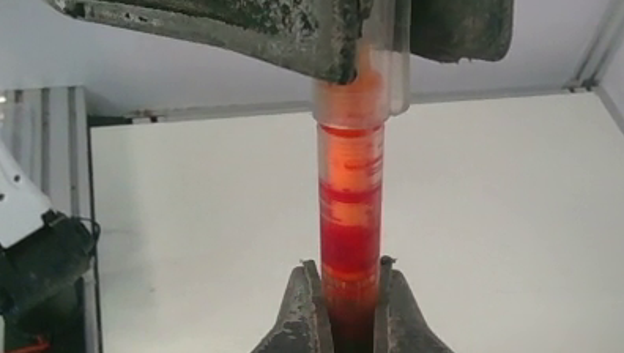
I'm wondering how far the spot at (68, 251) is from the spot at (550, 309). Give it in millimeters. Format: JSON
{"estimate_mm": 500}

I'm wondering how far the spot at (571, 306) is from the spot at (478, 74). Give it in millimeters. Format: JSON
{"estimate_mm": 387}

I'm wondering how far the spot at (473, 290) is from the spot at (479, 70). Give it in millimeters. Format: JSON
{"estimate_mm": 377}

Could you estimate how far the spot at (68, 251) is from the camera (millimeters)? Format: JSON
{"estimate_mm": 562}

the depth at the spot at (473, 290) (millimeters)? Format: JSON
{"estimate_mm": 739}

am i right that the spot at (571, 306) is further from camera than the spot at (478, 74)
Format: JSON
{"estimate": false}

